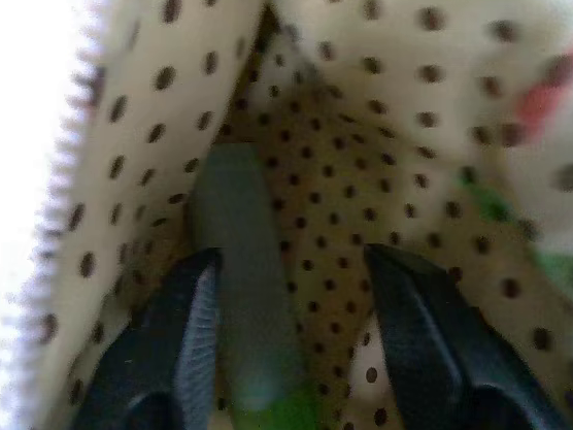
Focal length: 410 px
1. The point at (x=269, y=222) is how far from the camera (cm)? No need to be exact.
The range from the camera to the point at (x=269, y=222) is 12 cm.
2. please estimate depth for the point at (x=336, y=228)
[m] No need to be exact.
The point at (x=336, y=228) appears at a camera distance of 0.12 m.
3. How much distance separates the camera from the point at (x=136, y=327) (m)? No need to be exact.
The range from the camera to the point at (x=136, y=327) is 0.06 m.
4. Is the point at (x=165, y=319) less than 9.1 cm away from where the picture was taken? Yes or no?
yes
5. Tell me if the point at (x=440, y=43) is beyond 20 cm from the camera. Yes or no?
no
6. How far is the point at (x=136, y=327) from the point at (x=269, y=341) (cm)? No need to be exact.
The distance separating the point at (x=136, y=327) and the point at (x=269, y=341) is roughly 6 cm.
